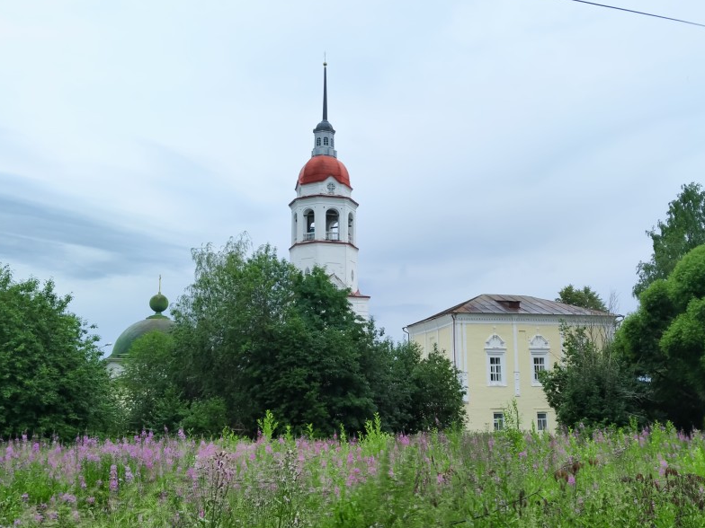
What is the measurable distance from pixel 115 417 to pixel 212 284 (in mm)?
14715

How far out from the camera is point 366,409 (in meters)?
24.8

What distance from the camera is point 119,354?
60398mm

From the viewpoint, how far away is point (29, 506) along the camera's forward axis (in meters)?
6.46

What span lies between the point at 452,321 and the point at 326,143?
19785mm

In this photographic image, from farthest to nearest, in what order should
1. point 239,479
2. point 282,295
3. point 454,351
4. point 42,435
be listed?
1. point 454,351
2. point 282,295
3. point 42,435
4. point 239,479

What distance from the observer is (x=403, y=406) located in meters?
30.3

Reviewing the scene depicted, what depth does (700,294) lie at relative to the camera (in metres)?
27.2

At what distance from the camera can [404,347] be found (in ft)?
110

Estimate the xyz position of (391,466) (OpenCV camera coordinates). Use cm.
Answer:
(33, 171, 574)

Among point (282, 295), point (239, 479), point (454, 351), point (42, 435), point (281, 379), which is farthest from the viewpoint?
point (454, 351)

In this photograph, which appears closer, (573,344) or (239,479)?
(239,479)

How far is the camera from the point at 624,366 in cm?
2819

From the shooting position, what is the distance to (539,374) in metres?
31.3

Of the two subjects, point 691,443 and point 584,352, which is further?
point 584,352

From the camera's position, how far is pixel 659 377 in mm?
28355

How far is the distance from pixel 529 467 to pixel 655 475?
4.14 ft

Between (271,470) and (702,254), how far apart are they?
27.8 meters

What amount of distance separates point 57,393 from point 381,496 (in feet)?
53.7

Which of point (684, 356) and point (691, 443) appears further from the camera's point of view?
point (684, 356)

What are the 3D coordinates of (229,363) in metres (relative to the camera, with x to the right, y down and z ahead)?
(-4.65, 3.80, 26.41)

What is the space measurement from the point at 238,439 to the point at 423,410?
20535 millimetres

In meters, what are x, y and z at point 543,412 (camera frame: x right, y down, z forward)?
(12.89, 10.04, 45.39)
